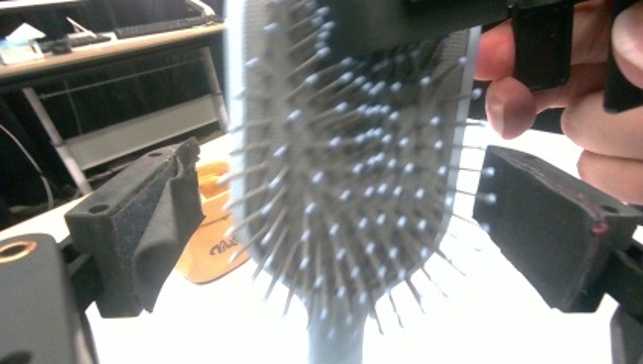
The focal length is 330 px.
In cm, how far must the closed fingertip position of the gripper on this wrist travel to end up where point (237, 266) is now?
21.3

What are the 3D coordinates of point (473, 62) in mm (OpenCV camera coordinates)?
(38, -30, 82)

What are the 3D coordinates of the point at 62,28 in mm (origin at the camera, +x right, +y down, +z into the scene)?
(-1041, -621, 1312)

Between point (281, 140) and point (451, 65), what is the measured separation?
0.043 metres

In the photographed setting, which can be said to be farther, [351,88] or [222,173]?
[222,173]

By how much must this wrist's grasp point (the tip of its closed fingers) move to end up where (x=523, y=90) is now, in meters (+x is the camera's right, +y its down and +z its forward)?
(0.064, -0.027, 0.003)

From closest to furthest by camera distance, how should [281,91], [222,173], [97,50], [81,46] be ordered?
[281,91]
[222,173]
[97,50]
[81,46]

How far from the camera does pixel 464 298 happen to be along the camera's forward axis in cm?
24.4

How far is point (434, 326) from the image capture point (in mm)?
227

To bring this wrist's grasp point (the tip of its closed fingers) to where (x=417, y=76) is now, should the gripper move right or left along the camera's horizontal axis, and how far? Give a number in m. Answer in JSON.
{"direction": "right", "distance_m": 0.018}

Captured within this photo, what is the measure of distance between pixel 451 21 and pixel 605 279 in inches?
2.46

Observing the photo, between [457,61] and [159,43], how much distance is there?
1208 mm

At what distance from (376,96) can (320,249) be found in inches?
1.56

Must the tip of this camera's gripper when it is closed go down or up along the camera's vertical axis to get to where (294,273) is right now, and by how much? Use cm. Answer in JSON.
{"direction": "down", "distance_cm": 2.8}

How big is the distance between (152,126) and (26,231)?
4.559 ft

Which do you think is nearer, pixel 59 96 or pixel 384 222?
pixel 384 222

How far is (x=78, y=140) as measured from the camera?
1.427 metres

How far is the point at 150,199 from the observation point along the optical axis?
7.4 centimetres

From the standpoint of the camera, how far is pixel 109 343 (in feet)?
0.787

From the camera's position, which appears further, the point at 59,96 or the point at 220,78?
the point at 220,78

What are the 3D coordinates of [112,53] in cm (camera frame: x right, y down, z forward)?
(-61.7, -38.0, 96.3)

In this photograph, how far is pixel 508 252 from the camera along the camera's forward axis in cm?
8.9

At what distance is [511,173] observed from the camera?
0.281 feet

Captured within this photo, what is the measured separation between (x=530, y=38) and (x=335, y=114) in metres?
0.080

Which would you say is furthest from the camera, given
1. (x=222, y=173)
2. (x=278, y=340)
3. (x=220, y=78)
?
(x=220, y=78)

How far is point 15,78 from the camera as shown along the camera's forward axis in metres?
0.819

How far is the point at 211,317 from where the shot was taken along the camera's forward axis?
0.251m
